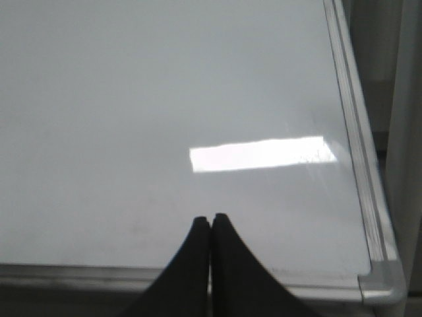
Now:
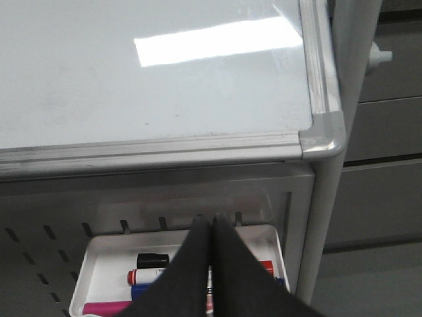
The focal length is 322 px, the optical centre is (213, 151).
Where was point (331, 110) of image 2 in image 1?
[389, 258]
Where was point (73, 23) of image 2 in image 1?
[163, 163]
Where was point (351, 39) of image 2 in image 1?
[403, 194]
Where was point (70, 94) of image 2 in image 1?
[153, 222]
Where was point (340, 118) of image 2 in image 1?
[398, 267]
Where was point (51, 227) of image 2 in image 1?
out of view
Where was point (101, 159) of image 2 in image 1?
hidden
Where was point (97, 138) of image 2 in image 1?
hidden
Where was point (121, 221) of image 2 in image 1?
out of view
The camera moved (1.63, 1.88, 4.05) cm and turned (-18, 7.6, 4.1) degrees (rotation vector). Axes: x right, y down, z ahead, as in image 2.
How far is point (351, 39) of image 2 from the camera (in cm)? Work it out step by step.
Match in image 1: (403, 194)
Lens distortion: small
With the camera's turn undone = (403, 194) rotated by (18, -7.6, -4.1) degrees = (350, 81)
Shift in y = 81 − 39 = 42 px
Pixels from centre = 81 − 151 = -70 px
Depth = (focal length × move down − pixels from centre × move ahead) ÷ shift = (322 × 1.88 − (-70) × 4.05) ÷ 42 = (605.36 − (-283.5)) ÷ 42 = 888.86 ÷ 42 = 21.2 cm
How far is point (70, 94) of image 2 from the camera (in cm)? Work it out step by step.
Match in image 1: (153, 222)
Lens distortion: small
With the camera's turn undone = (153, 222) rotated by (18, -7.6, -4.1) degrees = (111, 126)
Shift in x = 111 − 70 = 41 px
Pixels from centre = 111 − 213 = -102 px
Depth = (focal length × move right − pixels from centre × move ahead) ÷ shift = (322 × 1.63 − (-102) × 4.05) ÷ 41 = (524.86 − (-413.1)) ÷ 41 = 937.96 ÷ 41 = 22.9 cm
